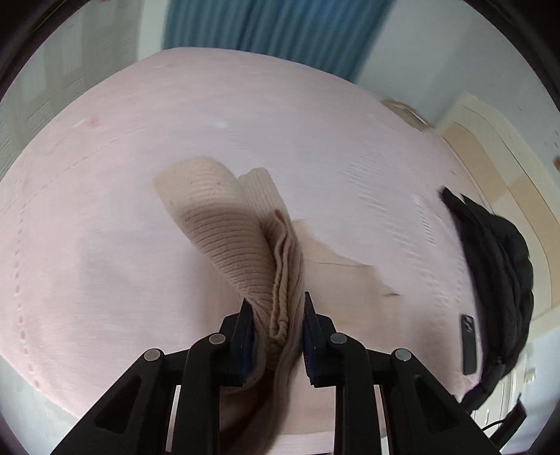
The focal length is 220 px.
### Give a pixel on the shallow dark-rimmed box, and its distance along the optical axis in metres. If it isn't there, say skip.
skip

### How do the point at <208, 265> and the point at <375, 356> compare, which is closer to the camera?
The point at <375, 356>.

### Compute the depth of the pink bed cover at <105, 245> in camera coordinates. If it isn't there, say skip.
0.236 metres.

